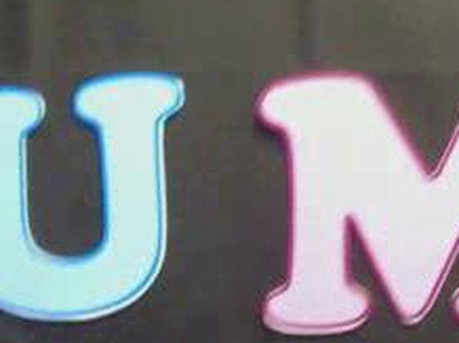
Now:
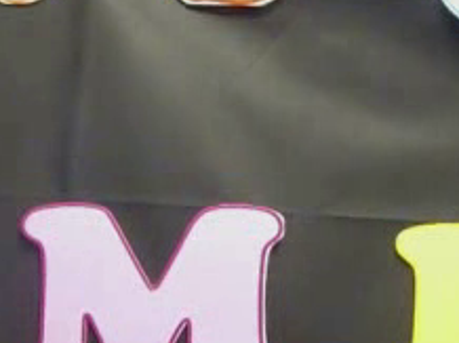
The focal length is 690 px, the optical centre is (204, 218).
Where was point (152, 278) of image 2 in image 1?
[430, 166]
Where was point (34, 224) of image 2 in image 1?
[275, 104]
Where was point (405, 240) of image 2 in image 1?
out of view
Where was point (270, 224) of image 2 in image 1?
out of view
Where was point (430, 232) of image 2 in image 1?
out of view
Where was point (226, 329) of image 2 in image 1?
out of view
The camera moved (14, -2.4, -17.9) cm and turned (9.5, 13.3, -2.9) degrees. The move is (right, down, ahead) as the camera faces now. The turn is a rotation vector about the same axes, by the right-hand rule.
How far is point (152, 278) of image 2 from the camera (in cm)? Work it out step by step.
In image 1: (430, 166)
Lens distortion: too large to triangulate
Depth by eye ≈ 91.3 cm
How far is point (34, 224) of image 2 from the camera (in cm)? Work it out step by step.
In image 1: (275, 104)
Lens distortion: too large to triangulate
Depth by eye ≈ 92.6 cm
